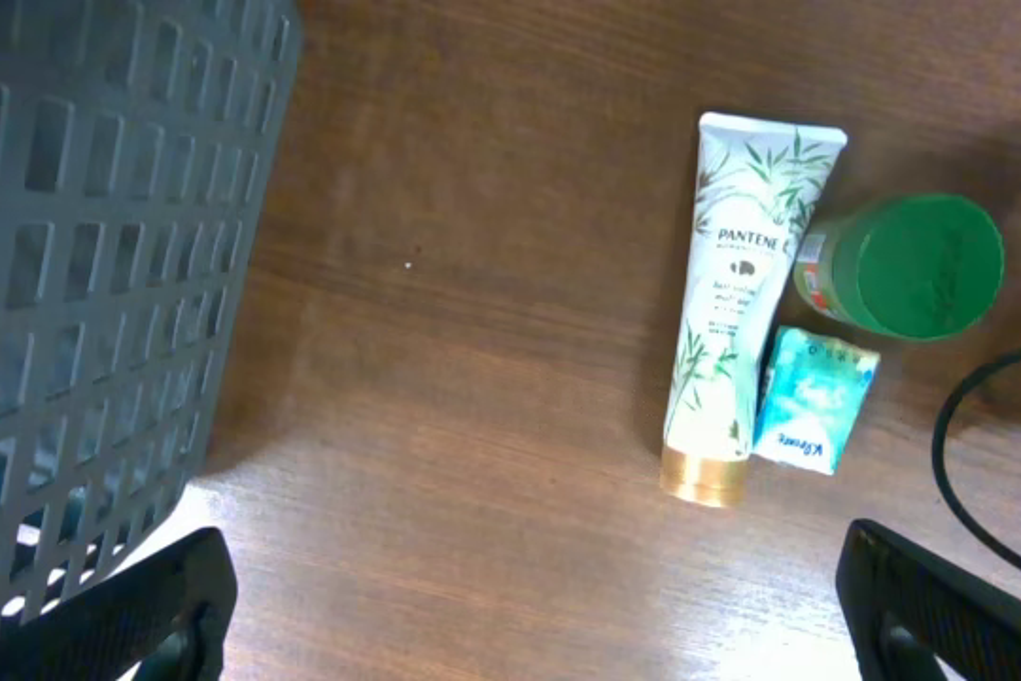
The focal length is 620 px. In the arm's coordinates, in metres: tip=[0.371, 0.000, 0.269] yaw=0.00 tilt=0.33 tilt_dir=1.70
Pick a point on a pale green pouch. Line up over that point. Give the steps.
Pale green pouch: at (823, 369)
Spot straight below the gripper: (560, 336)
Gap right in the image ~ 0.145 m
Gap up in the image ~ -0.013 m
Image right, in the arm's axes = (cos(yaw), sin(yaw)) = (cos(0.00), sin(0.00)) = (1.000, 0.000)
Image up, in the arm's axes = (-sin(yaw), cos(yaw)) = (0.000, 1.000)
Move = gap right * image right + gap up * image up = 0.145 * (1.000, 0.000) + (-0.013) * (0.000, 1.000) = (0.145, -0.013) m
New position = tip + move = (0.371, 0.000) + (0.145, -0.013) = (0.516, -0.013) m
Distance to move = sqrt(0.145**2 + (-0.013)**2) = 0.146 m
Lined up to begin with (within 0.02 m)? 0.146 >= 0.02, so no
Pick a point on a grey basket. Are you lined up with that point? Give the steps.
Grey basket: at (112, 97)
Spot straight below the gripper: (560, 336)
Gap right in the image ~ -0.143 m
Gap up in the image ~ 0.096 m
Image right, in the arm's axes = (cos(yaw), sin(yaw)) = (cos(0.00), sin(0.00)) = (1.000, 0.000)
Image up, in the arm's axes = (-sin(yaw), cos(yaw)) = (0.000, 1.000)
Move = gap right * image right + gap up * image up = -0.143 * (1.000, 0.000) + 0.096 * (0.000, 1.000) = (-0.143, 0.096) m
New position = tip + move = (0.371, 0.000) + (-0.143, 0.096) = (0.228, 0.096) m
Distance to move = sqrt((-0.143)**2 + 0.096**2) = 0.172 m
Lined up (within 0.02 m)? 0.172 >= 0.02, so no
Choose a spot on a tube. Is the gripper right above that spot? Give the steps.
Tube: at (768, 159)
Spot straight below the gripper: (560, 336)
Gap right in the image ~ 0.110 m
Gap up in the image ~ 0.099 m
Image right, in the arm's axes = (cos(yaw), sin(yaw)) = (cos(0.00), sin(0.00)) = (1.000, 0.000)
Image up, in the arm's axes = (-sin(yaw), cos(yaw)) = (0.000, 1.000)
Move = gap right * image right + gap up * image up = 0.110 * (1.000, 0.000) + 0.099 * (0.000, 1.000) = (0.110, 0.099) m
New position = tip + move = (0.371, 0.000) + (0.110, 0.099) = (0.481, 0.099) m
Distance to move = sqrt(0.110**2 + 0.099**2) = 0.148 m
Lined up (within 0.02 m)? 0.148 >= 0.02, so no
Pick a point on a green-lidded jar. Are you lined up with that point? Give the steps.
Green-lidded jar: at (899, 273)
Spot straight below the gripper: (560, 336)
Gap right in the image ~ 0.153 m
Gap up in the image ~ 0.041 m
Image right, in the arm's axes = (cos(yaw), sin(yaw)) = (cos(0.00), sin(0.00)) = (1.000, 0.000)
Image up, in the arm's axes = (-sin(yaw), cos(yaw)) = (0.000, 1.000)
Move = gap right * image right + gap up * image up = 0.153 * (1.000, 0.000) + 0.041 * (0.000, 1.000) = (0.153, 0.041) m
New position = tip + move = (0.371, 0.000) + (0.153, 0.041) = (0.524, 0.041) m
Distance to move = sqrt(0.153**2 + 0.041**2) = 0.158 m
Lined up (within 0.02 m)? 0.158 >= 0.02, so no
